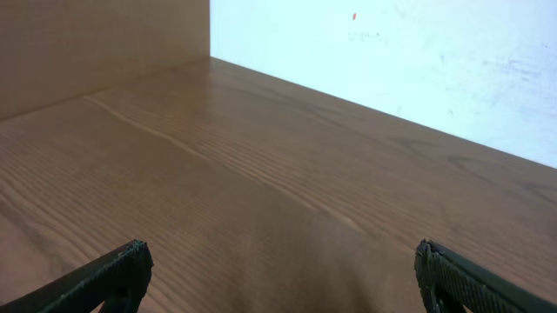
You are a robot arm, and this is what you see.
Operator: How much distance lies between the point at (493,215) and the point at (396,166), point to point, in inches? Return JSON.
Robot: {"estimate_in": 5.5}
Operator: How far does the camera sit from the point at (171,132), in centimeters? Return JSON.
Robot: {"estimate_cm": 43.4}
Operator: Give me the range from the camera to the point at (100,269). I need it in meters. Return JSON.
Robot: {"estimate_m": 0.071}
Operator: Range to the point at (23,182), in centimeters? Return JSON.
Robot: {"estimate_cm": 31.7}
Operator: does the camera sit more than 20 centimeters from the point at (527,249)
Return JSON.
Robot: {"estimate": true}
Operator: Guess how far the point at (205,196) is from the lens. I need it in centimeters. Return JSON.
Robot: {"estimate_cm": 33.7}
